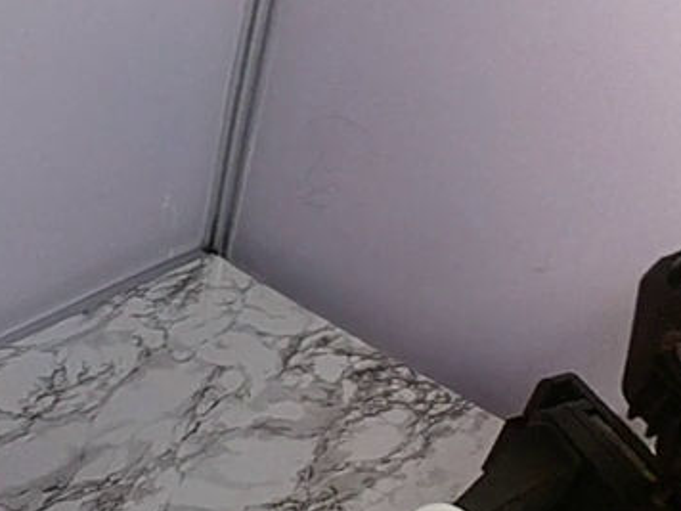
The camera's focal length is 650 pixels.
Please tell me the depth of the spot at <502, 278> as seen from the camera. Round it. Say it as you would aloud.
Seventy-six centimetres
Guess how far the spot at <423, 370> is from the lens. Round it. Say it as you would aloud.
Eighty-six centimetres
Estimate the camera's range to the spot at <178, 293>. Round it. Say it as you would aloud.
Eighty-two centimetres
